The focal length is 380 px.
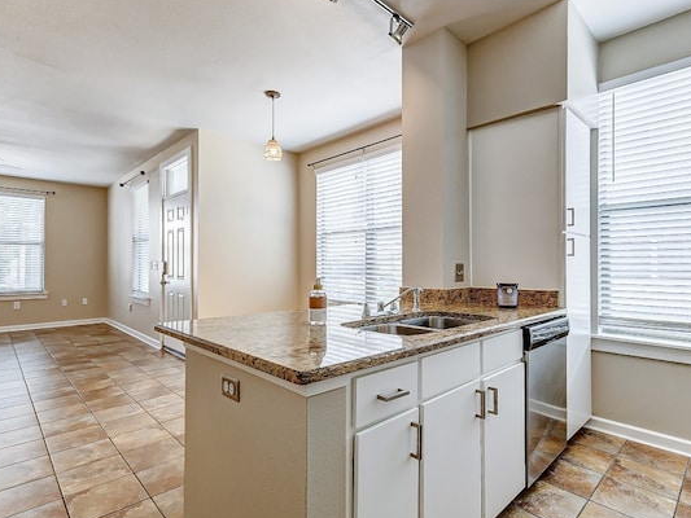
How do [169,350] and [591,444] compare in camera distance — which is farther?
[169,350]

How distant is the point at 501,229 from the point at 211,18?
2.33 m

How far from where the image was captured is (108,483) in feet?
7.15

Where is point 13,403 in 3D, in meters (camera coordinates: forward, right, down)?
(3.45, -2.91, 1.27)

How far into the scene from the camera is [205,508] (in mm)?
1494

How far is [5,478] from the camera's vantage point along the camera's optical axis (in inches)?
88.7

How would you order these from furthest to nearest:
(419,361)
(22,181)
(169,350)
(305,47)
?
(22,181) > (169,350) > (305,47) > (419,361)

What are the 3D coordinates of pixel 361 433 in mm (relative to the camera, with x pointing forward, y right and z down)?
(1140, 48, 521)

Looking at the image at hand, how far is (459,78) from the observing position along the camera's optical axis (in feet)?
9.01

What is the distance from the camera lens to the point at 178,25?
2.52m

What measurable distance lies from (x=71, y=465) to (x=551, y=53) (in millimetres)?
3902

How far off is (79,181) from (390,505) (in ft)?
27.1

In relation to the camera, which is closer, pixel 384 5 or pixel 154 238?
pixel 384 5

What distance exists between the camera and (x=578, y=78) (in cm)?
242

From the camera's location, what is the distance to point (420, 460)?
1334 mm

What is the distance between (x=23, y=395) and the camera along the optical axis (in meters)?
3.63

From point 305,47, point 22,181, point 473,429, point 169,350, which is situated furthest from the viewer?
point 22,181

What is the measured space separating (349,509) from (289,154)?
15.7 feet

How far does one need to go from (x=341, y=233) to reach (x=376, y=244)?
610mm

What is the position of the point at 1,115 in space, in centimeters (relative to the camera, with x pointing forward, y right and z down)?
(404, -351, -146)

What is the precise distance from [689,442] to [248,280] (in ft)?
14.1

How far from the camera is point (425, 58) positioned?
2.70 meters

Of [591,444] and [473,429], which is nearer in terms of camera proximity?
[473,429]
